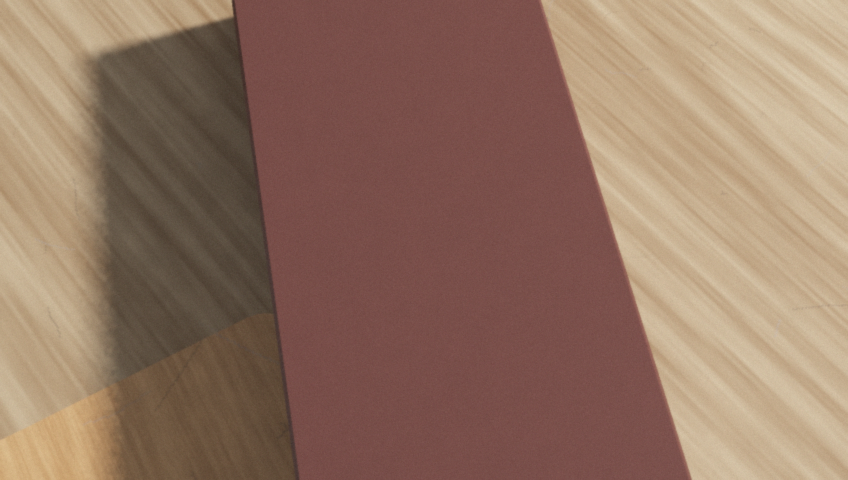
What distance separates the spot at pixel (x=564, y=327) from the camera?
Roughly 8.8 inches.
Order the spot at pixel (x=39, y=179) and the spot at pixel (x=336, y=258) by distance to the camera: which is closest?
The spot at pixel (x=336, y=258).
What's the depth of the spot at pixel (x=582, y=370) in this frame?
Roughly 8.6 inches.
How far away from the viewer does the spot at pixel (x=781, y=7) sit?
Roughly 12.0 inches.
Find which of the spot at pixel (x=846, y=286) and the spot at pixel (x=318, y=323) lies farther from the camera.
The spot at pixel (x=846, y=286).
